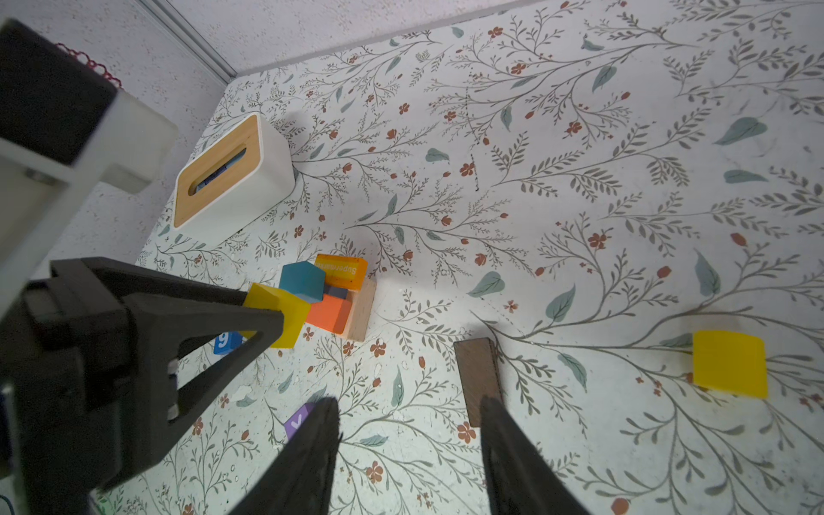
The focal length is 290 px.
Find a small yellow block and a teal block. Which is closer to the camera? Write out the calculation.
Small yellow block: pixel (728, 355), depth: about 17.0 cm
Teal block: pixel (301, 276), depth: about 26.2 cm
Depths: 17.0 < 26.2
Answer: small yellow block
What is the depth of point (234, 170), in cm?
40.1
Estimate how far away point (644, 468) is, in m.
0.18
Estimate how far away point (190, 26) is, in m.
0.62
